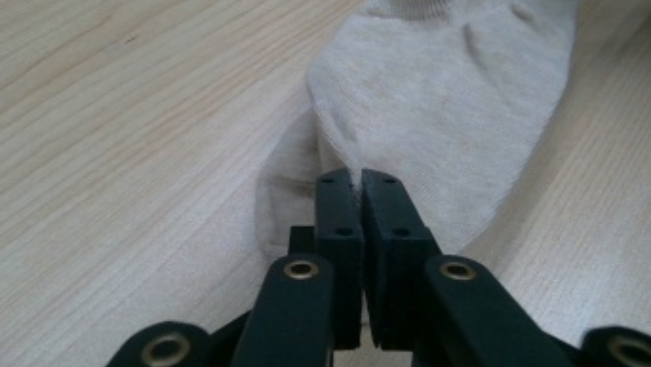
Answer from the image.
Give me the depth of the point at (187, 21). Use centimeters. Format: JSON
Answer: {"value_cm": 19.9}
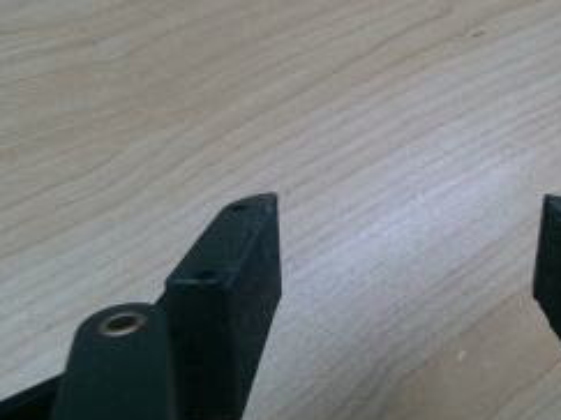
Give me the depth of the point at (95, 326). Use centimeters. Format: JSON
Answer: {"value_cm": 7.1}
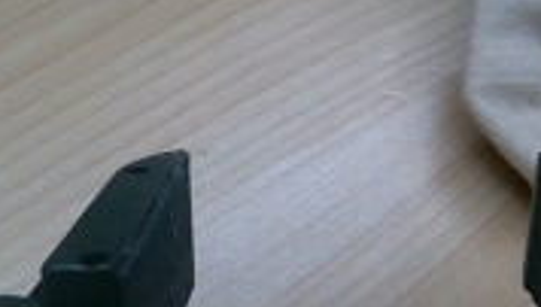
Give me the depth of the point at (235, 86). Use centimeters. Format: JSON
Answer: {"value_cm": 18.2}
